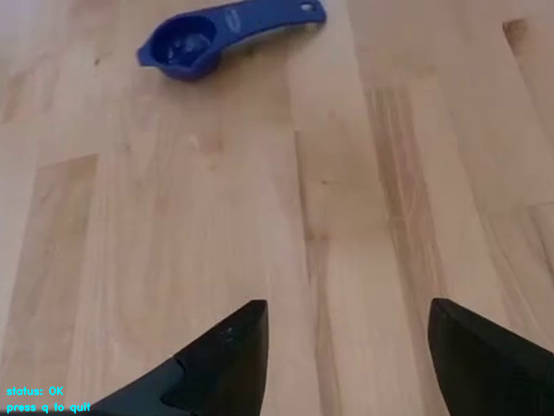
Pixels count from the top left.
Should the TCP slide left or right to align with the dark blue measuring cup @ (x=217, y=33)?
left
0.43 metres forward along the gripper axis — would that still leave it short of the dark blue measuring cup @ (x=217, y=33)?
nope
